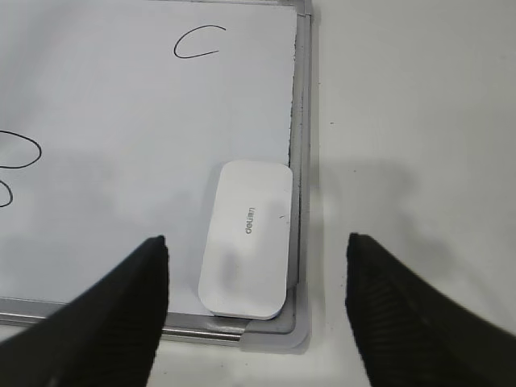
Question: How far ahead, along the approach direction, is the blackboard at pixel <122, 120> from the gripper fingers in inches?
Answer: Approx. 12.0 in.

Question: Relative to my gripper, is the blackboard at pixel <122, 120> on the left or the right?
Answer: Left.

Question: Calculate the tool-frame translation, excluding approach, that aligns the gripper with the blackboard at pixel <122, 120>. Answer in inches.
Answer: Left by 5.2 in, down by 1.7 in.

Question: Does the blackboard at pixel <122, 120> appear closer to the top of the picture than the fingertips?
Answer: Yes.

